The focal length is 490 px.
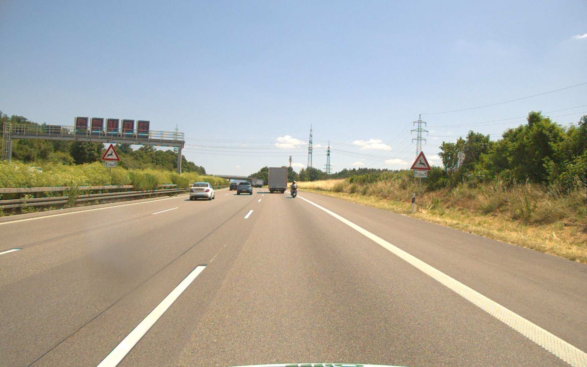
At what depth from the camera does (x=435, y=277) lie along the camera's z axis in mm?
8120

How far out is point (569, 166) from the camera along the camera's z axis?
1971 centimetres

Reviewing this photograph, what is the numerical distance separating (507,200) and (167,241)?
15.7 meters

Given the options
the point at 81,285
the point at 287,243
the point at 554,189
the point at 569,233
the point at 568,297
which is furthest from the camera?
the point at 554,189

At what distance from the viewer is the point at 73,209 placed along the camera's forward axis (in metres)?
24.2

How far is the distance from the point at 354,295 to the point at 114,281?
3663 mm

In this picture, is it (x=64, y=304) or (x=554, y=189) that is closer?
(x=64, y=304)

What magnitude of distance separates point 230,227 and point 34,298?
33.8 ft

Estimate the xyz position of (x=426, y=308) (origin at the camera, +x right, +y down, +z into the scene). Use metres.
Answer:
(1.58, 1.49, 6.05)

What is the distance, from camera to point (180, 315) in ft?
18.6

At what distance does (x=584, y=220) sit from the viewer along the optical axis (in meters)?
15.7

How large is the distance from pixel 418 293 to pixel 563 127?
19.7 meters

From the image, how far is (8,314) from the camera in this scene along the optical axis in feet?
18.6

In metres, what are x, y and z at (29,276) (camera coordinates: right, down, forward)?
(-4.28, 1.46, 7.86)

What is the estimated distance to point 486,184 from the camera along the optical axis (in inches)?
1064

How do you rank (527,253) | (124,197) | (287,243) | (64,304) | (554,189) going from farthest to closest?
(124,197), (554,189), (287,243), (527,253), (64,304)

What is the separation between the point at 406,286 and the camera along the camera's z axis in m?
7.26

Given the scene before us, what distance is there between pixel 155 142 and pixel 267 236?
51262 millimetres

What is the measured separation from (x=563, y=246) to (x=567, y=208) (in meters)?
5.95

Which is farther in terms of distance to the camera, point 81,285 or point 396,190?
point 396,190

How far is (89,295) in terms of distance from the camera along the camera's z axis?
6.59 metres

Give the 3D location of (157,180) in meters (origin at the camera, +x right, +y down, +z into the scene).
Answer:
(-11.80, 0.02, 41.54)

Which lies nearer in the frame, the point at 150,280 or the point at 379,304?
the point at 379,304
